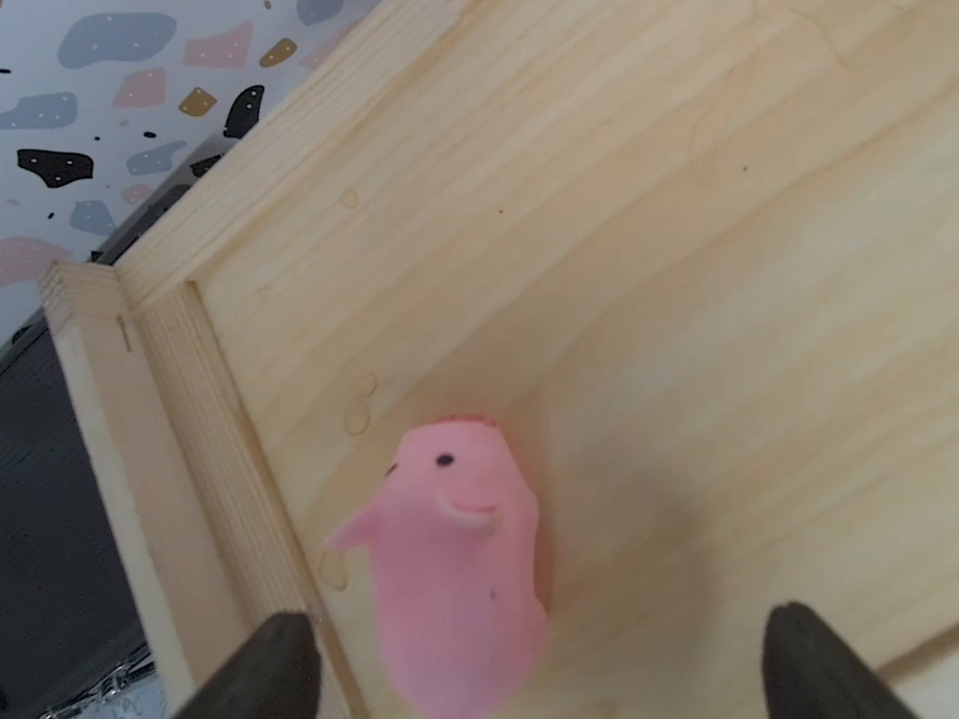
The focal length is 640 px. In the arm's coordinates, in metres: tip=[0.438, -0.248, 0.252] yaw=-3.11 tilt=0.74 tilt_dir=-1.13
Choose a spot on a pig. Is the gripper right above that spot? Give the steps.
Pig: pixel (461, 563)
Spot straight below the gripper: (592, 590)
Error right in the image ~ -0.018 m
Error up in the image ~ 0.007 m
Image right, in the arm's axes = (cos(yaw), sin(yaw)) = (cos(-3.11), sin(-3.11)) = (-1.000, -0.032)
Image up, in the arm's axes = (-sin(yaw), cos(yaw)) = (0.032, -1.000)
Move = error right * image right + error up * image up = -0.018 * (-1.000, -0.032) + 0.007 * (0.032, -1.000) = (0.018, -0.006) m
Goal = tip + move = (0.438, -0.248) + (0.018, -0.006) = (0.456, -0.254) m
Distance to move = sqrt(0.018**2 + (-0.006)**2) = 0.019 m
Lined up (within 0.02 m)? 0.019 < 0.02, so yes
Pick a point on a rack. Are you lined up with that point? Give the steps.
Rack: pixel (922, 179)
Spot straight below the gripper: (592, 590)
Error right in the image ~ 0.062 m
Error up in the image ~ 0.069 m
Image right, in the arm's axes = (cos(yaw), sin(yaw)) = (cos(-3.11), sin(-3.11)) = (-1.000, -0.032)
Image up, in the arm's axes = (-sin(yaw), cos(yaw)) = (0.032, -1.000)
Move = error right * image right + error up * image up = 0.062 * (-1.000, -0.032) + 0.069 * (0.032, -1.000) = (-0.060, -0.071) m
Goal = tip + move = (0.438, -0.248) + (-0.060, -0.071) = (0.378, -0.319) m
Distance to move = sqrt((-0.060)**2 + (-0.071)**2) = 0.093 m
Lined up (within 0.02 m)? 0.093 >= 0.02, so no
